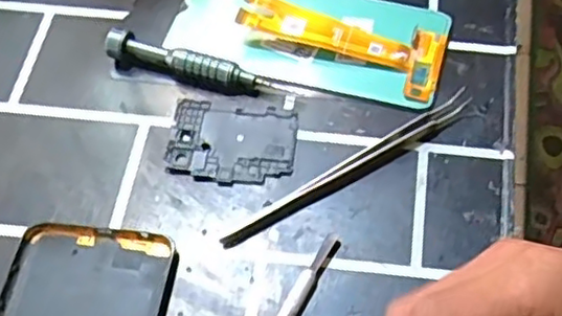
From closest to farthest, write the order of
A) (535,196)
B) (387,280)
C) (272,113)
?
(387,280) → (272,113) → (535,196)

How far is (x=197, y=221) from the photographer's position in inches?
13.93

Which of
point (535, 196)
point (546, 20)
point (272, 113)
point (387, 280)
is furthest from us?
point (546, 20)

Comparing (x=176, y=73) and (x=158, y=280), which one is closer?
(x=158, y=280)

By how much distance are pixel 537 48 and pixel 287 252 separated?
117.0 centimetres

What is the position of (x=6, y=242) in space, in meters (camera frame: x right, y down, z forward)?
(-0.134, 0.042, 0.358)

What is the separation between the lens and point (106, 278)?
1.125ft

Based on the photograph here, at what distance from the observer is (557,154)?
125.9 centimetres

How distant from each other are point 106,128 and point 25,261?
0.081 meters

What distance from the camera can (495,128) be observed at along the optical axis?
0.367 meters

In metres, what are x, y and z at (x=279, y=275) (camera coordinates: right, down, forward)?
(0.000, 0.057, 0.336)

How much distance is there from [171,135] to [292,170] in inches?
2.68

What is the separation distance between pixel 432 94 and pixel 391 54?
33 millimetres

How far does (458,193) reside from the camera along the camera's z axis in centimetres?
35.1

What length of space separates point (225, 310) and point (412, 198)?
4.25 inches

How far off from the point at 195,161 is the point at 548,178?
3.360 ft

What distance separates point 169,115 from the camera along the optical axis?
0.386 meters

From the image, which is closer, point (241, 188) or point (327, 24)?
point (241, 188)

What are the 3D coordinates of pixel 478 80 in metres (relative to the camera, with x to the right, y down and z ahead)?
(0.112, -0.044, 0.384)

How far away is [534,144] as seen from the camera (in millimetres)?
1270

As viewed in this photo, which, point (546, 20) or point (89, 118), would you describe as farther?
point (546, 20)

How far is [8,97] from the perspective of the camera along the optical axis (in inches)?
15.77

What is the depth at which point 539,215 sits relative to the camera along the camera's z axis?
1.198 metres
